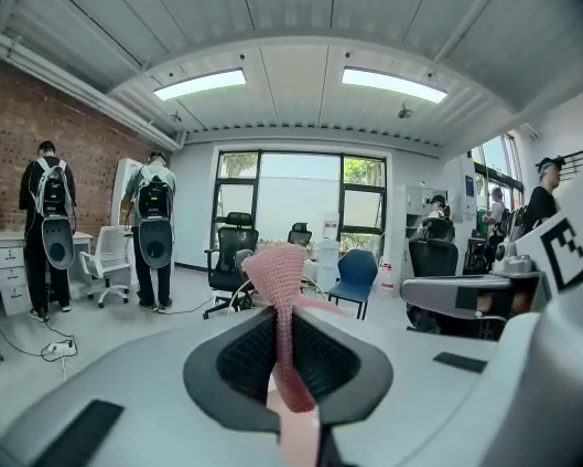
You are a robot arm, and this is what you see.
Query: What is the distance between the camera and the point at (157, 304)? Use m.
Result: About 1.48 m.
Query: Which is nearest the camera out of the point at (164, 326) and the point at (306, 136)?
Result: The point at (164, 326).
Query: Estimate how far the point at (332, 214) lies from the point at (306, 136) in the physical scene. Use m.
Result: About 1.48 m.
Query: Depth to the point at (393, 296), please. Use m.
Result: About 2.35 m.
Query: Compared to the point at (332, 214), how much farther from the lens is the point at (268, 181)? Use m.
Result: About 0.54 m.
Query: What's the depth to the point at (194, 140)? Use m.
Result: About 2.79 m.
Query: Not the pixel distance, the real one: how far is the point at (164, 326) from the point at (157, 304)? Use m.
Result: About 0.44 m.
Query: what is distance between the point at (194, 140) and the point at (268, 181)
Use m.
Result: About 1.79 m.
